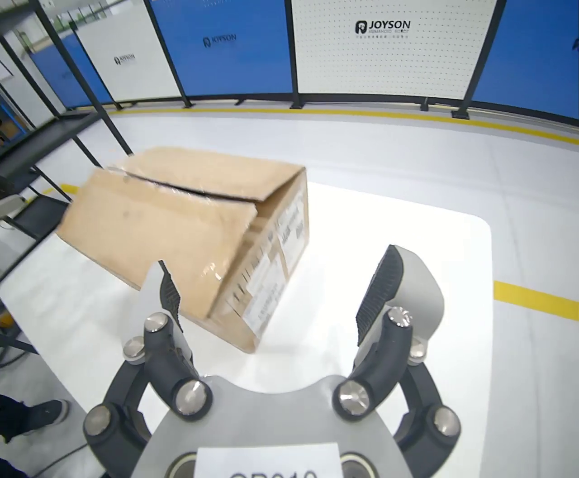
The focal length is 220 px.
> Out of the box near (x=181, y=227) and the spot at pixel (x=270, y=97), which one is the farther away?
The spot at pixel (x=270, y=97)
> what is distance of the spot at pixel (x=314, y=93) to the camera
Approx. 2.15 m
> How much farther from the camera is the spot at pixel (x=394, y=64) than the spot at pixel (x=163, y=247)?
Approx. 1.44 m
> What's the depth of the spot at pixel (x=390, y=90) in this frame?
Approx. 1.86 m
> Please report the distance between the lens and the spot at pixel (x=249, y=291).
Approx. 0.26 m
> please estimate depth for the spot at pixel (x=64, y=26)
Approx. 2.18 m
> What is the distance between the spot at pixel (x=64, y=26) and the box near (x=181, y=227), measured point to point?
Approx. 4.05 m
